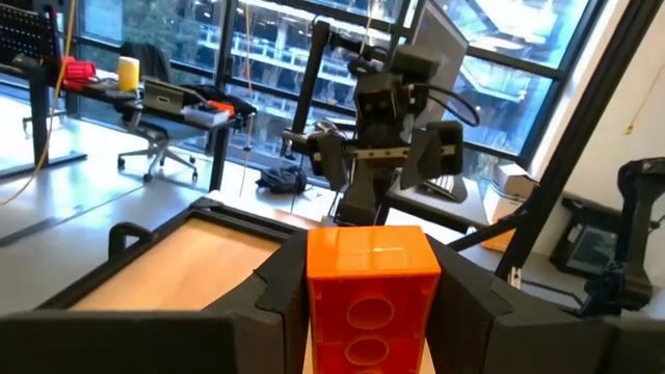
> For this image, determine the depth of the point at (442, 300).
8.0 centimeters
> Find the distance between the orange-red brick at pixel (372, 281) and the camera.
8.0 centimeters
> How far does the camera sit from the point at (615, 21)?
264.0 centimeters
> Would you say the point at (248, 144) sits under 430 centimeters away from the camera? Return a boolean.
True
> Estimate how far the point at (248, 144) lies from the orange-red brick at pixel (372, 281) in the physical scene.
343.2 centimeters
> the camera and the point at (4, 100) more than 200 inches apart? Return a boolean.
False
